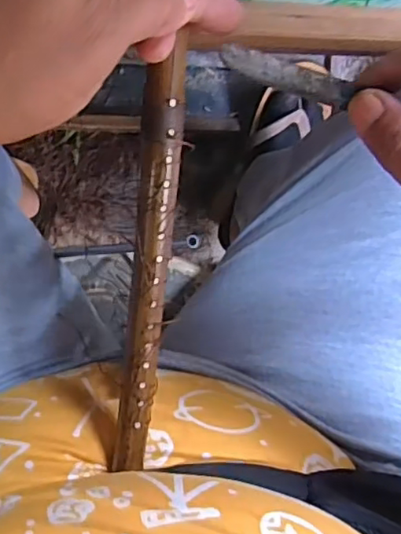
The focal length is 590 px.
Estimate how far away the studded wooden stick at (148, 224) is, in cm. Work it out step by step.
Edge pixels: (179, 30), (140, 471)
Actual size ≈ 21.0 cm
Size in the image = √((179 - 140)² + (471 - 30)²) = 443 px
Distance = focal length · actual size / size in the image = 590 · 21.0 / 443 = 28.0 cm
